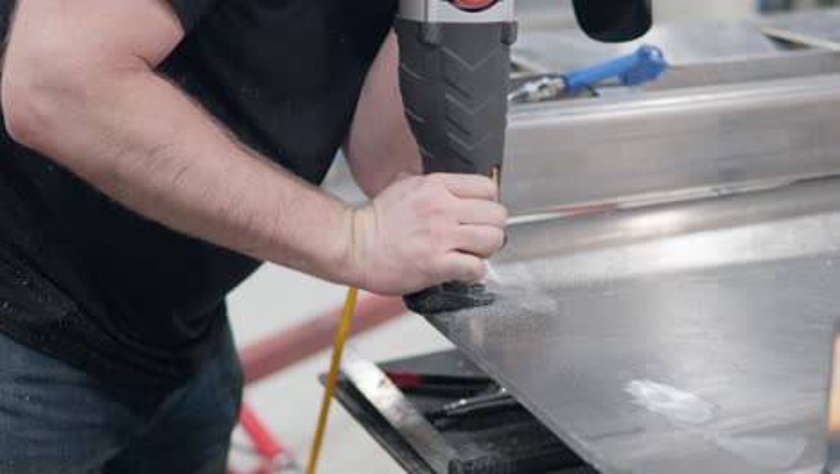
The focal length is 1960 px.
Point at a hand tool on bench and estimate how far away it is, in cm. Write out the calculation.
Position in the image: (595, 76)
Edge pixels: (508, 97), (665, 60)
Span in pixels = sqrt((665 - 508)^2 + (97 - 60)^2) = 161 px
True span: about 15.4 cm
Distance from the camera = focal length * true span / span in pixels = 1960 * 15.4 / 161 = 187.5 cm
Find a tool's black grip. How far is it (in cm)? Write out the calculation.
Position in the image: (455, 115)
Edge pixels: (455, 309), (458, 26)
Span in pixels = sqrt((458 - 455)^2 + (309 - 26)^2) = 283 px
True span: about 21.8 cm
Distance from the camera = focal length * true span / span in pixels = 1960 * 21.8 / 283 = 151.0 cm
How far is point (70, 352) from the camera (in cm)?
171.2
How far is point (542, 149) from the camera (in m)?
1.74
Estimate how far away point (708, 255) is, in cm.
166.2
